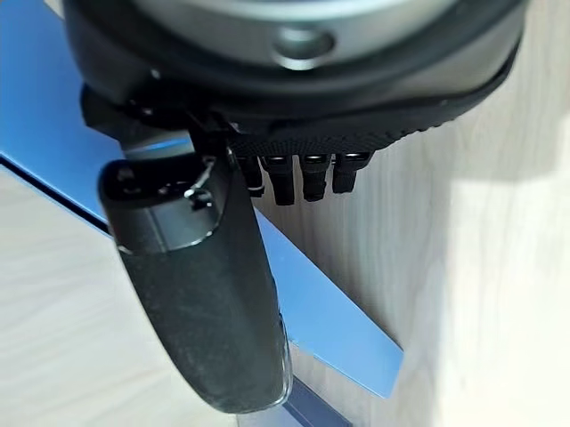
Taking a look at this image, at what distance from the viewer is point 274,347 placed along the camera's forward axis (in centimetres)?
7.8

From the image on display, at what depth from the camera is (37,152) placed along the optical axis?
0.298ft

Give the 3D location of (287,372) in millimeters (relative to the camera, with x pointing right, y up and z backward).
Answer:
(1, -40, -72)

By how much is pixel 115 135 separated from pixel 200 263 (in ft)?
0.125

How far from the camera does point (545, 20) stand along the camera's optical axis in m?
0.081

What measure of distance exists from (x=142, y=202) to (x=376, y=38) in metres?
0.057

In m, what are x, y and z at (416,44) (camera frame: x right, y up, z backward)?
(0.020, 0.027, -0.041)

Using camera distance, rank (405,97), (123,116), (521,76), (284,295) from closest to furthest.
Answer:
(405,97) → (123,116) → (521,76) → (284,295)

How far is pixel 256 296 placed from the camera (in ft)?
0.257

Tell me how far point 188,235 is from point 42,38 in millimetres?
95

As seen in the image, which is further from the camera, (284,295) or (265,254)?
(284,295)

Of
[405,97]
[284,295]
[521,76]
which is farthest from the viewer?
[284,295]

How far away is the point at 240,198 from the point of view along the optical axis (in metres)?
0.072

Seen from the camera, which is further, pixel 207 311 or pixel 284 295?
pixel 284 295

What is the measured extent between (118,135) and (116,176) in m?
0.010

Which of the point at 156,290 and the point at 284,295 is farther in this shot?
the point at 284,295

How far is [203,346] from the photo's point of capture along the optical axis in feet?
0.249

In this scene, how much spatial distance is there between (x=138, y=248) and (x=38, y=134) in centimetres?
6.6

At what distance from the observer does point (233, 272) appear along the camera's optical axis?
7.3 centimetres

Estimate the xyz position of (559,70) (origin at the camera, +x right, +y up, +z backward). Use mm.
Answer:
(86, 48, -82)

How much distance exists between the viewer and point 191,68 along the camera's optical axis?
5.2cm

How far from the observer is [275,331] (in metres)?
0.083
